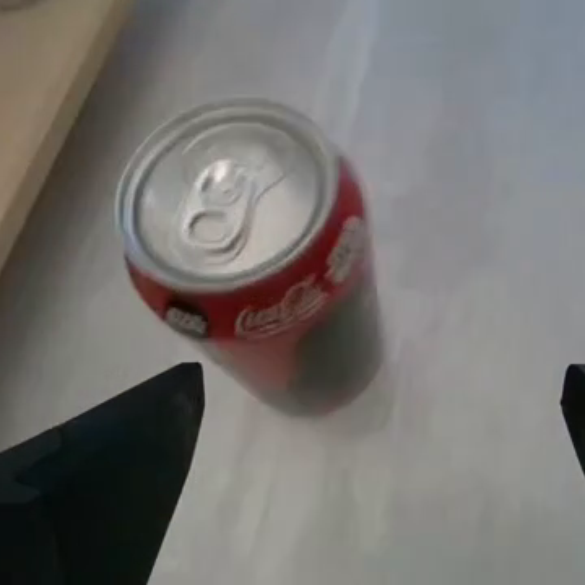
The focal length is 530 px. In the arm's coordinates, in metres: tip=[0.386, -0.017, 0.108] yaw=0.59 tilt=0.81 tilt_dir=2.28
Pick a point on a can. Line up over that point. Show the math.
Can: pixel (241, 205)
Going straight down, the gripper lands at: (379, 467)
Error right in the image ≈ -0.025 m
Error up in the image ≈ 0.040 m
Image right, in the arm's axes = (cos(yaw), sin(yaw)) = (cos(0.59), sin(0.59)) = (0.831, 0.556)
Image up, in the arm's axes = (-sin(yaw), cos(yaw)) = (-0.556, 0.831)
Move = error right × image right + error up × image up = -0.025 × (0.831, 0.556) + 0.040 × (-0.556, 0.831) = (-0.043, 0.019) m
Target = tip + move = (0.386, -0.017) + (-0.043, 0.019) = (0.343, 0.002) m
Distance to move = √((-0.043)² + 0.019²) = 0.047 m
Lined up already (within 0.02 m)? 0.047 ≥ 0.02, so no
